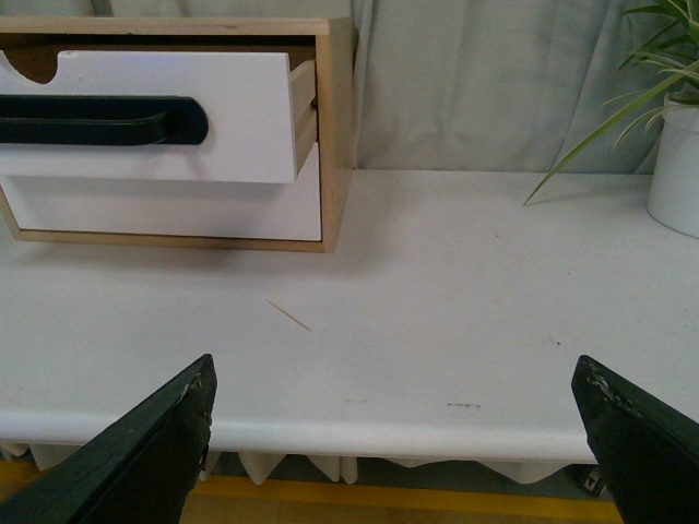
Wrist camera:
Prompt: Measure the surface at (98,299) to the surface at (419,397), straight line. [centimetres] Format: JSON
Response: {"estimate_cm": 28.7}

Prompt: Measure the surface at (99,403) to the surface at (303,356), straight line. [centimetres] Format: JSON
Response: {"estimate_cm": 13.5}

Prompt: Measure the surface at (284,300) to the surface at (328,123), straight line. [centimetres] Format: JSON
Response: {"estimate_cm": 15.5}

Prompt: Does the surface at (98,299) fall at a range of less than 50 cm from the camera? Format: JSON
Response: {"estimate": true}

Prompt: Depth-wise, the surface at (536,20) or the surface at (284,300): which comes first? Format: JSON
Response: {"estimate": "surface at (284,300)"}

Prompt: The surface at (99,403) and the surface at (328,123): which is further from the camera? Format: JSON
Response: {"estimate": "surface at (328,123)"}

